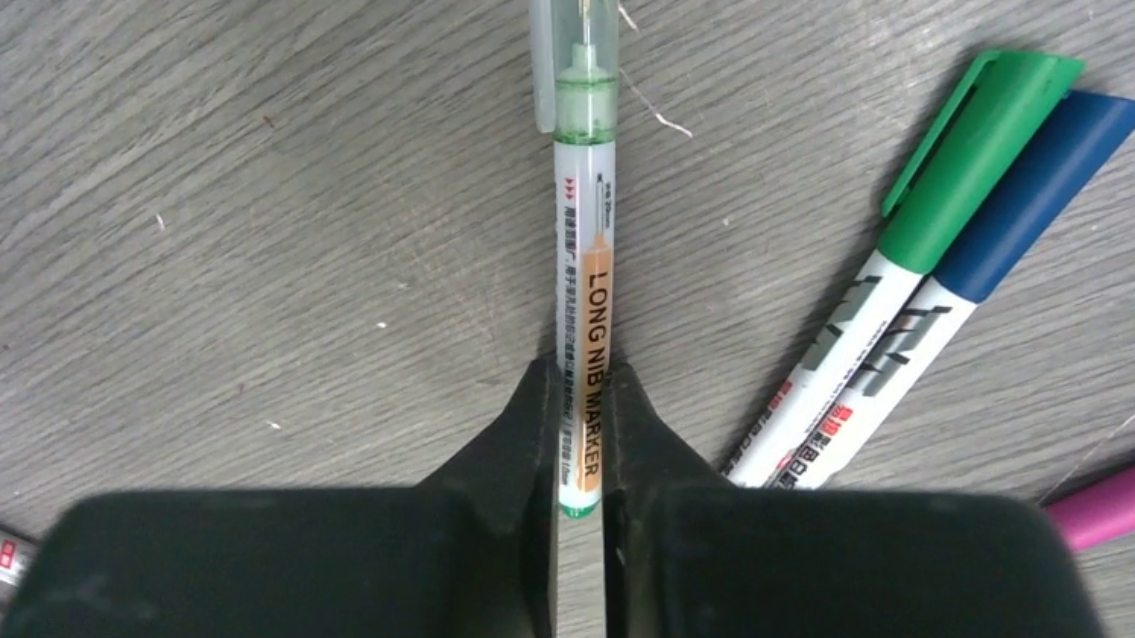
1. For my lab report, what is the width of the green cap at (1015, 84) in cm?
Around 1.4 centimeters.
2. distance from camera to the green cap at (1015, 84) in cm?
Around 10.7 centimeters.
